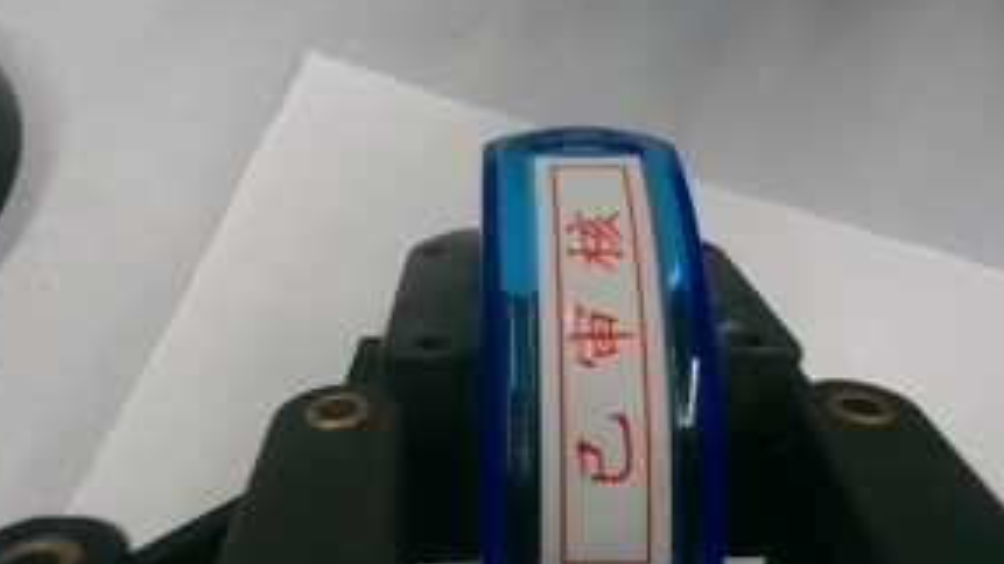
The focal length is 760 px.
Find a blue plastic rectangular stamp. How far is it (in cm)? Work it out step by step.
Position in the image: (599, 415)
Opposite edges: (484, 383), (715, 379)
Apparent size = √((715 − 484)² + (383 − 379)²) = 231 px
Actual size ≈ 2.3 cm
Depth = focal length × actual size / apparent size = 760 × 2.3 / 231 = 7.6 cm
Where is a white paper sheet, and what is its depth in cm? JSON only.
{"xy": [1002, 348], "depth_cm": 12.1}
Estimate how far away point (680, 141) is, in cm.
13.4
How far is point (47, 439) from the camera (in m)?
0.11
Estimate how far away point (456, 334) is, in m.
0.08
